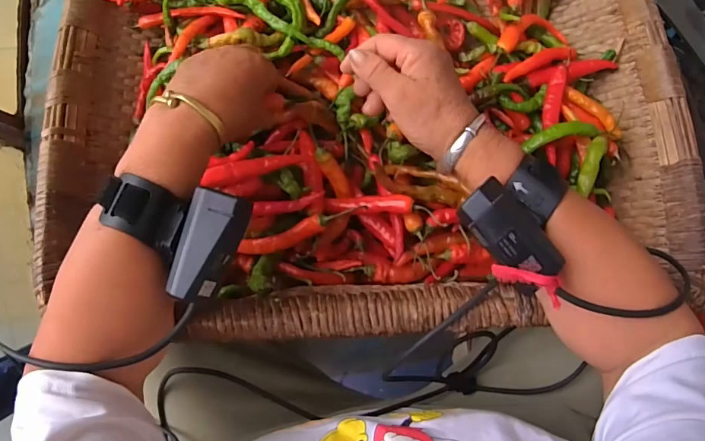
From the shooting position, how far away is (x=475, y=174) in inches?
11.91

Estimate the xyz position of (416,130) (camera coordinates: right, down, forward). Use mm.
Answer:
(44, -59, 307)

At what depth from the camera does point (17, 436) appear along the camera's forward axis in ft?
0.66

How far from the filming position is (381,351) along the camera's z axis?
2.442 ft

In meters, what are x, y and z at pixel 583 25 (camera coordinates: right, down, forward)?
(0.257, -0.206, 0.430)

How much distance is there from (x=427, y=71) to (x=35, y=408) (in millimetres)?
322

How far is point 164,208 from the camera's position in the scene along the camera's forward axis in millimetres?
272

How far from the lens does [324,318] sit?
318mm

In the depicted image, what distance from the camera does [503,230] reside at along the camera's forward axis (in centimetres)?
25.7

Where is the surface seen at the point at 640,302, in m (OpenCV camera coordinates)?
(0.186, 0.049, 0.254)

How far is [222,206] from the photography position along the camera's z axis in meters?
0.26

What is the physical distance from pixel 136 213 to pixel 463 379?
325 mm

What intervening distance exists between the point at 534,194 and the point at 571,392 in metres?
0.22

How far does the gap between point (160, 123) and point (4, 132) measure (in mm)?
736

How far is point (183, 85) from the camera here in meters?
0.29

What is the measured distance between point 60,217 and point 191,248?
0.478ft

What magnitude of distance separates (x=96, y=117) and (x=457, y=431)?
1.301ft

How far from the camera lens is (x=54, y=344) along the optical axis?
0.23 meters
